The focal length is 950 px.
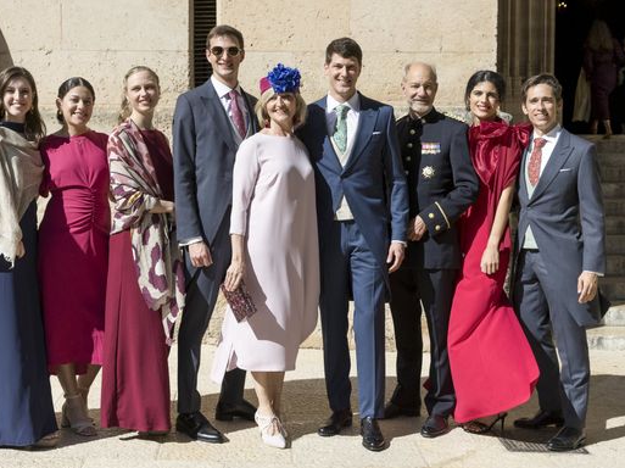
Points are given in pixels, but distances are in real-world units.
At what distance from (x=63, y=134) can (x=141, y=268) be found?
0.83 m

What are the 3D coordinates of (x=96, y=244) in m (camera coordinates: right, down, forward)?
(-1.09, 0.05, 4.77)

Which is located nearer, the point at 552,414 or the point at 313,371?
the point at 552,414

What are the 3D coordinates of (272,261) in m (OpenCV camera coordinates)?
(-0.20, 0.13, 4.61)

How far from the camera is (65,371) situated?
4.84 meters

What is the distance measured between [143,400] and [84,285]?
25.3 inches

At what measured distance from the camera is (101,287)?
15.8ft

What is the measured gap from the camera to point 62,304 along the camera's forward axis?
15.5 ft

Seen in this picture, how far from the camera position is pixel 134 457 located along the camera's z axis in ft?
14.6

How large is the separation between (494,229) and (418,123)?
679 mm

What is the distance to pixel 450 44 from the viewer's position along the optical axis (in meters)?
6.87

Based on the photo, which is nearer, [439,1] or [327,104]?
[327,104]

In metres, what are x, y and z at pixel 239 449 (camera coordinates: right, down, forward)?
(-0.36, 1.05, 4.63)

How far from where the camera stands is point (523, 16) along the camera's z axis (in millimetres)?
11821

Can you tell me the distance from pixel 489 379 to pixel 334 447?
2.75ft

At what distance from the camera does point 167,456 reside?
14.7 feet

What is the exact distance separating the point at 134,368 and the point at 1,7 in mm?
3398

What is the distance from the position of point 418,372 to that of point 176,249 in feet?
4.92

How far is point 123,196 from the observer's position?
4582 millimetres

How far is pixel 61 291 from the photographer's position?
4.71 meters

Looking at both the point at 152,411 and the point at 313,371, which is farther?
the point at 313,371
